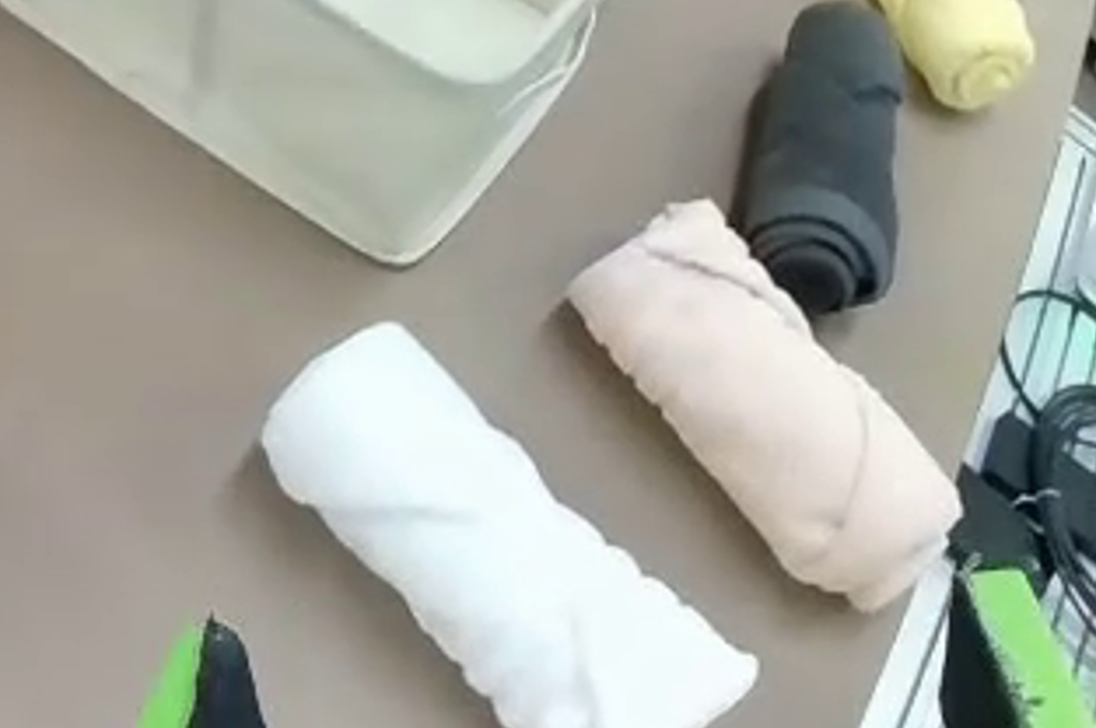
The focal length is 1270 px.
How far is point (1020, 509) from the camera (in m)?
0.836
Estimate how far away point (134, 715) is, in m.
0.476
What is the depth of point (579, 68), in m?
0.731
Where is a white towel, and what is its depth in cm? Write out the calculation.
Position in the image: (586, 652)
Endpoints: (430, 631), (555, 499)
Apparent size = √((555 − 430)² + (631 − 499)²) = 182 px
Physical size ≈ 7.2 cm
Depth = focal length × physical size / apparent size = 1270 × 7.2 / 182 = 50.2 cm
